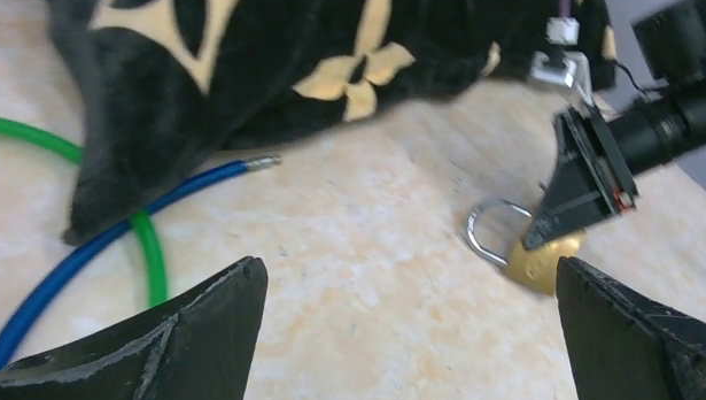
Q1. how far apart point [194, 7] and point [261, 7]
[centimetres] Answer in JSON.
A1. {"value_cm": 4.5}

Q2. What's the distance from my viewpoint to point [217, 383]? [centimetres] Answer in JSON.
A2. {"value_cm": 11.4}

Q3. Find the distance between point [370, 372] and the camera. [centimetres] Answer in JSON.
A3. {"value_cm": 34.7}

